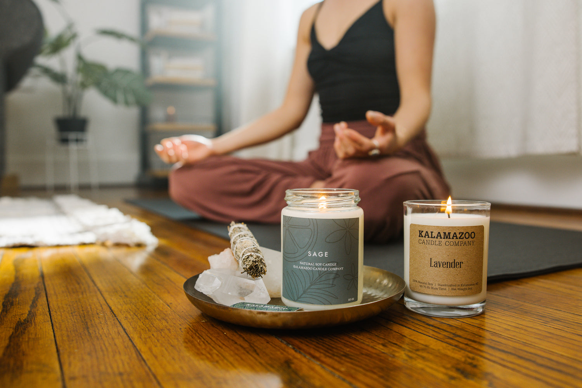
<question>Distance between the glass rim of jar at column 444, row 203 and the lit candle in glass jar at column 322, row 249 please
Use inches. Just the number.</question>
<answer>5.5</answer>
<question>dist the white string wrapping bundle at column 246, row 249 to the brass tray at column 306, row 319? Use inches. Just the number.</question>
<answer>3.7</answer>
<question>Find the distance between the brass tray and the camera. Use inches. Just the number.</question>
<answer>24.9</answer>
